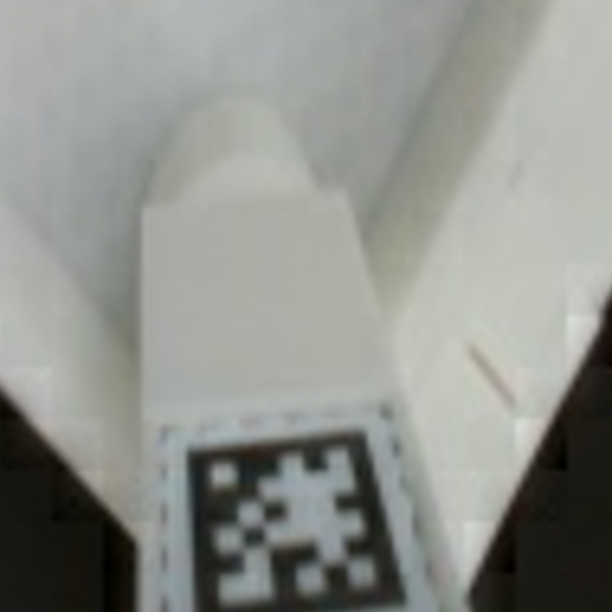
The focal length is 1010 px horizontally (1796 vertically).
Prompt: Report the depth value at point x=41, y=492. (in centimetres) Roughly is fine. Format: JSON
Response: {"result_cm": 19}

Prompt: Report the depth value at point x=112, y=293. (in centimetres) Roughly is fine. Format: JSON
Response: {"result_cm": 18}

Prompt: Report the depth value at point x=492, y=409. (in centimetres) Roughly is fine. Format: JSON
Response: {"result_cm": 17}

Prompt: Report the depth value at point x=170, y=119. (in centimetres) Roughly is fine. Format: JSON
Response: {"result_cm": 18}

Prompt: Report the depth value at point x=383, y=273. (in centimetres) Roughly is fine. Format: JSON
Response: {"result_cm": 17}

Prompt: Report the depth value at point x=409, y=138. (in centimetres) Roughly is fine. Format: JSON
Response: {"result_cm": 18}

